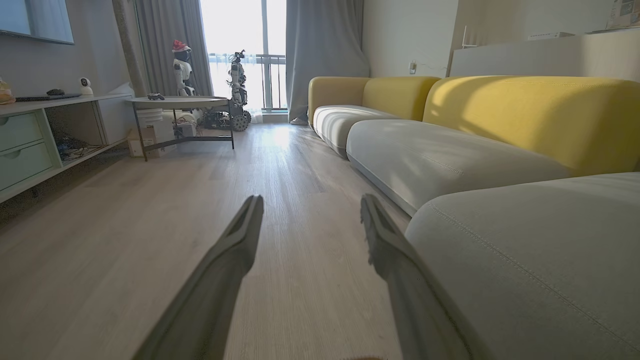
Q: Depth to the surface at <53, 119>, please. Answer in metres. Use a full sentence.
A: The estimated depth of the surface at <53, 119> from the camera is 1.55 meters.
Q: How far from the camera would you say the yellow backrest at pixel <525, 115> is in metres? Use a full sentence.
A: From the viewpoint of this photo, the yellow backrest at pixel <525, 115> is 1.10 meters away.
